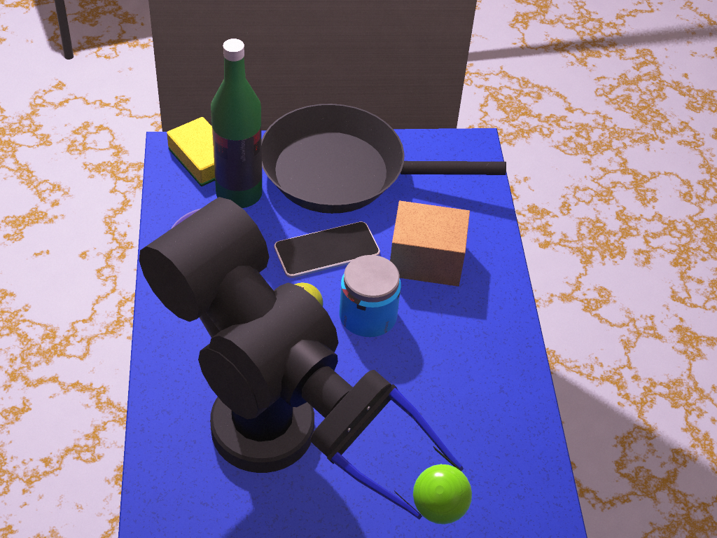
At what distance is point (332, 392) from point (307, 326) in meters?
0.087

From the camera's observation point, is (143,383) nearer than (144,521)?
No

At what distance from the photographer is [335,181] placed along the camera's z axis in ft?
6.217

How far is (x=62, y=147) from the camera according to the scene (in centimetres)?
320.7

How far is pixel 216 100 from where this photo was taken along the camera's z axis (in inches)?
67.28

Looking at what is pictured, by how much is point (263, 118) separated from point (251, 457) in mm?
1063

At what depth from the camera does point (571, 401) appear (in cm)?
273.7

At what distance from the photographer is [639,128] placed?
11.112 feet

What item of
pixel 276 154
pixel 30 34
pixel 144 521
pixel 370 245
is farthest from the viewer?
pixel 30 34

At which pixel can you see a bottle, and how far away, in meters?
(237, 132), 1.723 meters

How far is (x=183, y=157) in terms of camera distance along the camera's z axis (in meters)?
1.885

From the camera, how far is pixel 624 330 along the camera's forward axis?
113.67 inches

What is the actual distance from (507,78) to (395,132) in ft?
5.490

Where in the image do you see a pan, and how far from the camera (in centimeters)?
(344, 158), 193.1 centimeters

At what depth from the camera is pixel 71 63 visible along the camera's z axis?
3443 millimetres

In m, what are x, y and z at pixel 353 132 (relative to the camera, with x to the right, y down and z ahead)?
(-0.009, -0.235, 1.966)

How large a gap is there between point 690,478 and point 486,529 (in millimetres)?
1273

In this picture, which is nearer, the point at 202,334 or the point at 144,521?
the point at 144,521

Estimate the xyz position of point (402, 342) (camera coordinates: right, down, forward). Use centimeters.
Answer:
(6.6, 10.8, 169.0)
